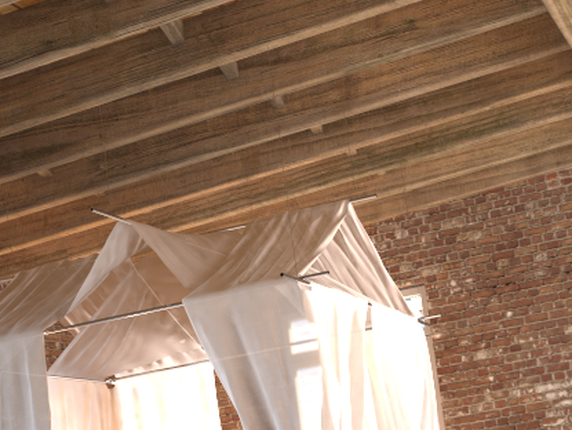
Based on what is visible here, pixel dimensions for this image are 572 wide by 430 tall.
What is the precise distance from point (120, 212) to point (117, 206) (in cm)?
5

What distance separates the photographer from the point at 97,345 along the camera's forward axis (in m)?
7.90

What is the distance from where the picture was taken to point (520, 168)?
9.26 meters

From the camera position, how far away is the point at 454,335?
928 centimetres

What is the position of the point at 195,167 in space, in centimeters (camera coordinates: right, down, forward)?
(-59, -30, 839)

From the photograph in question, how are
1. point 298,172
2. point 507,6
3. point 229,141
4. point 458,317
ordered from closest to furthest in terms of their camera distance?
point 507,6 < point 229,141 < point 298,172 < point 458,317

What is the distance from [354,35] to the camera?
6.74 meters

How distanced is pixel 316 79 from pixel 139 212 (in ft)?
7.30

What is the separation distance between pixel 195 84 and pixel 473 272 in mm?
3149

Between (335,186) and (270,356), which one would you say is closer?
(270,356)

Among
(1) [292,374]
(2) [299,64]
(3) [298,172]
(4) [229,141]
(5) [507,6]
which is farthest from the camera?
(3) [298,172]

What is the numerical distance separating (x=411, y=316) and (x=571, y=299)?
75.0 inches

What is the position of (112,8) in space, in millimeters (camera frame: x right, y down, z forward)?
(-779, -934, 5963)

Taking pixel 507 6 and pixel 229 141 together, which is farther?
pixel 229 141

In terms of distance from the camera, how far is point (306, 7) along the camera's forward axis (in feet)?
20.4

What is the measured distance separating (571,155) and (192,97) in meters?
3.33

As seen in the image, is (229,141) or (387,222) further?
(387,222)

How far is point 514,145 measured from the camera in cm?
870

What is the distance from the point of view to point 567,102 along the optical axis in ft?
26.2

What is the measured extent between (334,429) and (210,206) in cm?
338

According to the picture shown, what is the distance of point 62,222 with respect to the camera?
28.7 ft

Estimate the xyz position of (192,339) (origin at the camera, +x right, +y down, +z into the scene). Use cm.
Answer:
(-59, 81, 801)

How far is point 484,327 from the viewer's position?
9.19 m
